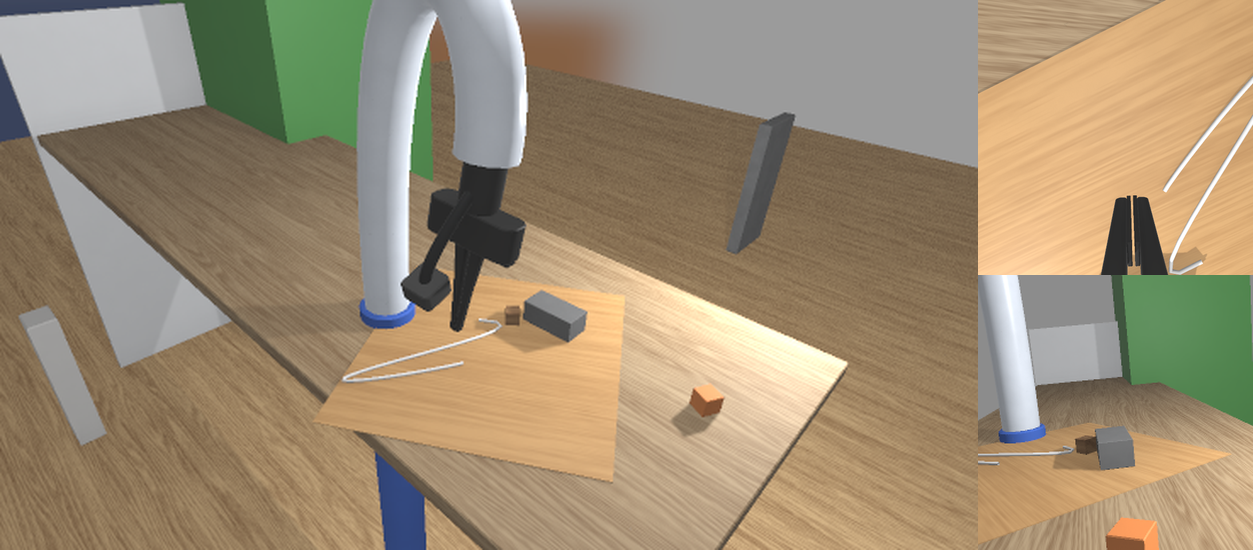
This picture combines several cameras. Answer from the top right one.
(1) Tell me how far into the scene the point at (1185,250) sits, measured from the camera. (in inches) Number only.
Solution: 10.7
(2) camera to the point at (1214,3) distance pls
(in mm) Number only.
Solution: 192
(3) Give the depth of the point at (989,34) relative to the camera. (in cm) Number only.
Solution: 19.3
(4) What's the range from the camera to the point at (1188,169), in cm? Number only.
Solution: 23.9
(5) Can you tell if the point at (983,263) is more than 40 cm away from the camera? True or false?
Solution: False.
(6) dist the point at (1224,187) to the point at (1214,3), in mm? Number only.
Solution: 177
